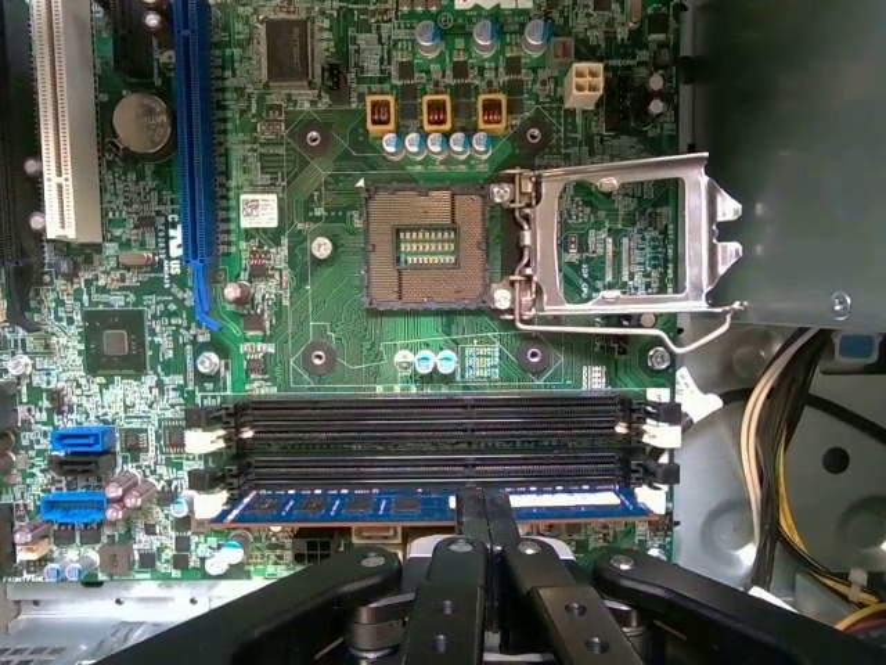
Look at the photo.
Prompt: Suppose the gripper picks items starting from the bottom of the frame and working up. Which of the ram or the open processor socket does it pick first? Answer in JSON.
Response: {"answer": "the ram"}

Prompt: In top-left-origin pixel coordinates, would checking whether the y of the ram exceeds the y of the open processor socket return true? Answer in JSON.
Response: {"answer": "yes"}

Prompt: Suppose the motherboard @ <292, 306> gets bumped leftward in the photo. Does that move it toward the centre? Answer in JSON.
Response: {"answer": "no"}

